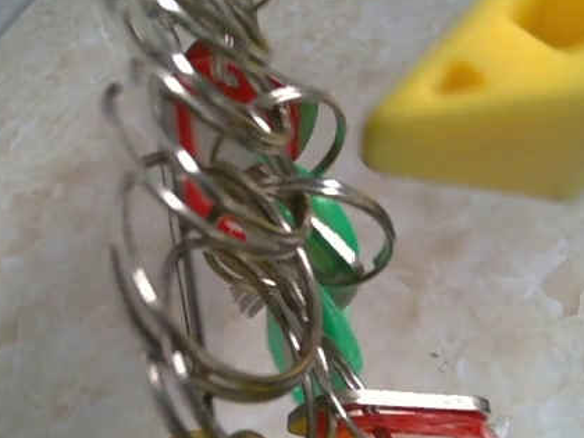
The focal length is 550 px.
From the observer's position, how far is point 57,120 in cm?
54.4

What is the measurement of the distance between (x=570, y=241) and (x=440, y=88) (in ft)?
1.20

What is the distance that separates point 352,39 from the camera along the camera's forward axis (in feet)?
1.86

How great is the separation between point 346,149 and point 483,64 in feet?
1.32

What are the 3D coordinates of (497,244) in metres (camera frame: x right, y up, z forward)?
(0.144, -0.019, 0.403)

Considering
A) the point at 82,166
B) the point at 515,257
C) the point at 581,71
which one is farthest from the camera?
the point at 82,166

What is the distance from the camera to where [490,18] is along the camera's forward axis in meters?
0.08

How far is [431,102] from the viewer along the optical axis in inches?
3.10

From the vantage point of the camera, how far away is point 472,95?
7.7cm

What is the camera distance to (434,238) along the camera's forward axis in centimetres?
41.1

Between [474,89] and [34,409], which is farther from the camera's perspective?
[34,409]

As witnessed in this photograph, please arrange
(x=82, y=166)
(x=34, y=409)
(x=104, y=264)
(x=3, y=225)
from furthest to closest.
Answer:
(x=82, y=166), (x=3, y=225), (x=104, y=264), (x=34, y=409)

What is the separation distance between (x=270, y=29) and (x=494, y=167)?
0.55m

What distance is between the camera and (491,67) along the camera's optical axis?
0.07m

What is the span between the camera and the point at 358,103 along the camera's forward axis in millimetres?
508

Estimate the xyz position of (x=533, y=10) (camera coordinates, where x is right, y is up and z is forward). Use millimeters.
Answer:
(31, 27, 77)

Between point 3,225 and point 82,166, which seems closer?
point 3,225

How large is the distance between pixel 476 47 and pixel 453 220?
0.36 m

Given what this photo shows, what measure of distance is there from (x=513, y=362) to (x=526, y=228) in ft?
0.35

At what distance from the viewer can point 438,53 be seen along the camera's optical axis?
0.260 feet

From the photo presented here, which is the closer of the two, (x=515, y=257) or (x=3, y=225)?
(x=515, y=257)

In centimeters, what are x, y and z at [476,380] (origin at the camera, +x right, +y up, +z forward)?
(11.4, -10.0, 34.3)

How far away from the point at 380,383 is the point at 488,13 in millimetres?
303
